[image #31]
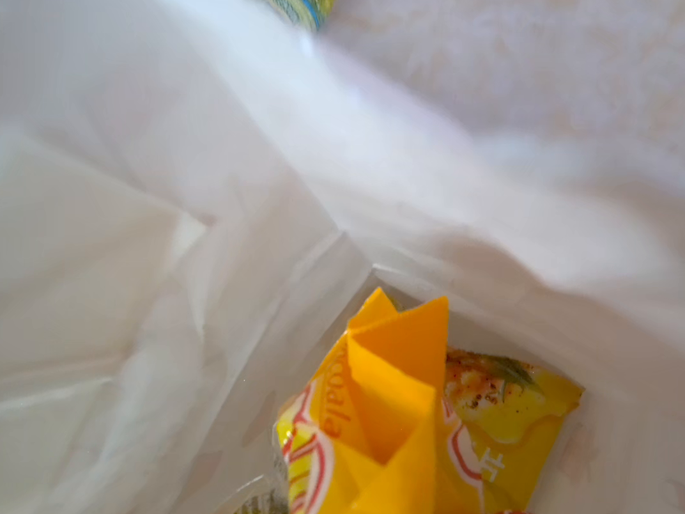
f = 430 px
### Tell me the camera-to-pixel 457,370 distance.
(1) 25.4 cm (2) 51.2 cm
1

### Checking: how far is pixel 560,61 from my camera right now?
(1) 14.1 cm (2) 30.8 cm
2

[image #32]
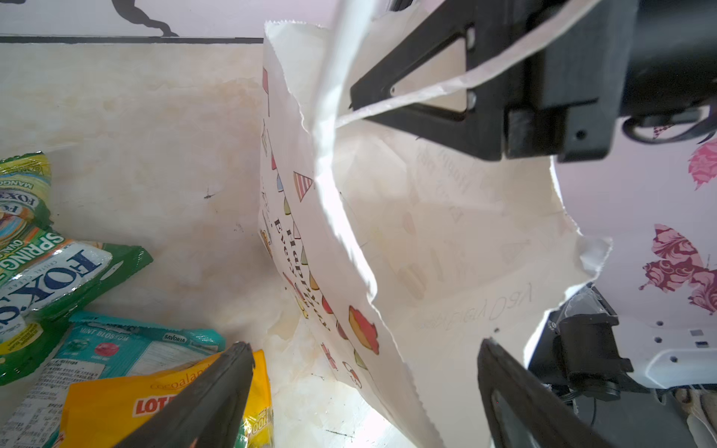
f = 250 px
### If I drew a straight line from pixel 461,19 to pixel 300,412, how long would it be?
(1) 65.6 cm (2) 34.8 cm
2

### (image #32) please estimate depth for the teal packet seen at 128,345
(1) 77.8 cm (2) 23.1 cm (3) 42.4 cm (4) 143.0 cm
2

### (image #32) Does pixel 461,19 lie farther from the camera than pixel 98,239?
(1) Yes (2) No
2

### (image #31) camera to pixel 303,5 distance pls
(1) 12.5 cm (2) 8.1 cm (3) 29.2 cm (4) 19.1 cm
3

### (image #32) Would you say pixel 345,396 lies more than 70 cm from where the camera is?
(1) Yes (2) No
2

